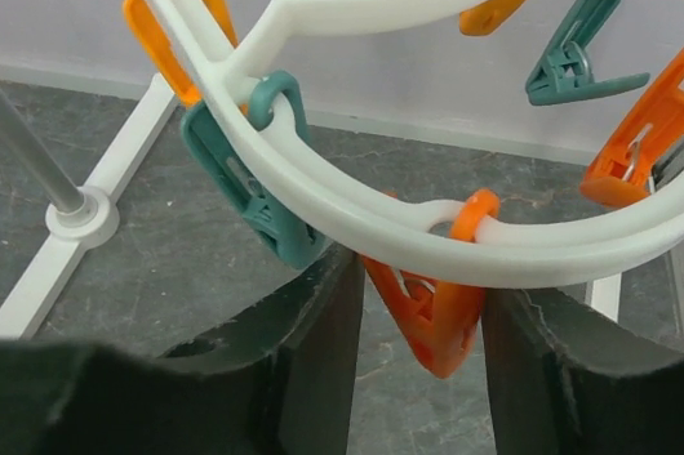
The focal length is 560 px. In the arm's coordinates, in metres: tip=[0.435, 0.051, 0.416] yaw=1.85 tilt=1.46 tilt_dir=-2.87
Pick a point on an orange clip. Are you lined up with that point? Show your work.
Orange clip: pixel (662, 117)
Where the gripper would land, going straight down: (354, 446)
Gap right in the image ≈ 0.054 m
Gap up in the image ≈ 0.018 m
Image right, in the arm's axes = (cos(yaw), sin(yaw)) = (cos(1.85), sin(1.85)) = (-0.276, 0.961)
Image up, in the arm's axes = (-sin(yaw), cos(yaw)) = (-0.961, -0.276)
Move = gap right × image right + gap up × image up = 0.054 × (-0.276, 0.961) + 0.018 × (-0.961, -0.276) = (-0.032, 0.047) m
Goal = tip + move = (0.435, 0.051) + (-0.032, 0.047) = (0.403, 0.098) m
Length of the move = √((-0.032)² + 0.047²) = 0.057 m
Lined up (within 0.02 m)? 0.057 ≥ 0.02, so no
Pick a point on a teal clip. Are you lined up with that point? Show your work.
Teal clip: pixel (293, 240)
Where the gripper would land, going straight down: (354, 446)
Gap right in the image ≈ -0.031 m
Gap up in the image ≈ -0.007 m (measured in the arm's xy plane; from this camera angle, the point appears above the landing spot)
Image right, in the arm's axes = (cos(yaw), sin(yaw)) = (cos(1.85), sin(1.85)) = (-0.276, 0.961)
Image up, in the arm's axes = (-sin(yaw), cos(yaw)) = (-0.961, -0.276)
Move = gap right × image right + gap up × image up = -0.031 × (-0.276, 0.961) + (-0.007) × (-0.961, -0.276) = (0.015, -0.028) m
Goal = tip + move = (0.435, 0.051) + (0.015, -0.028) = (0.450, 0.023) m
Length of the move = √(0.015² + (-0.028)²) = 0.032 m
Lined up (within 0.02 m)? 0.032 ≥ 0.02, so no
